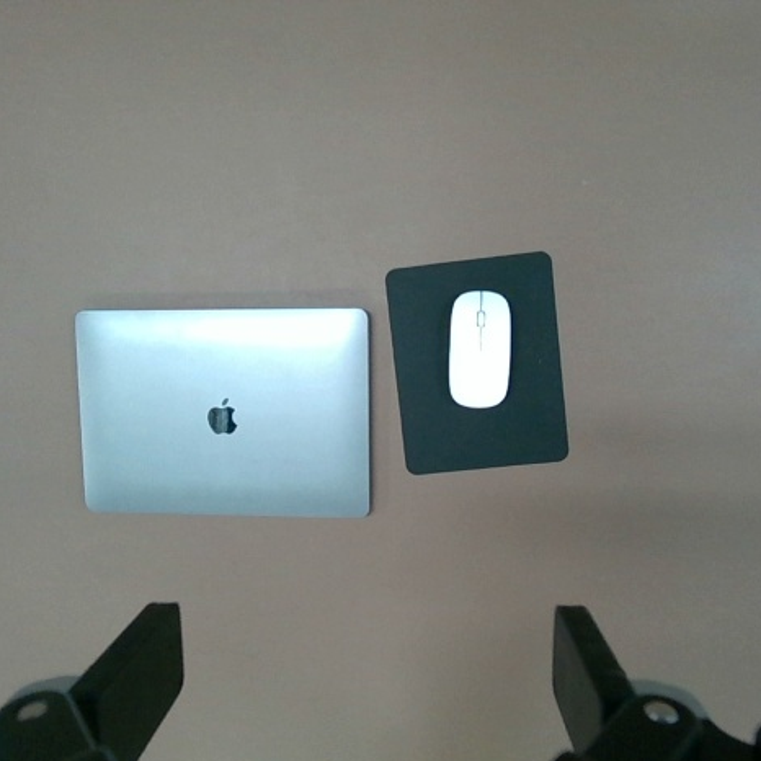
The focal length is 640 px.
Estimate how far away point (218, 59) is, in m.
0.620
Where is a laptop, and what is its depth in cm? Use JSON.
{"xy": [226, 415], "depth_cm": 64.6}
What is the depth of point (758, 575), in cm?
63.4
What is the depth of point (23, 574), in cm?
68.6
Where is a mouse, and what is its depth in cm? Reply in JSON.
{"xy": [479, 348], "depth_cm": 61.2}
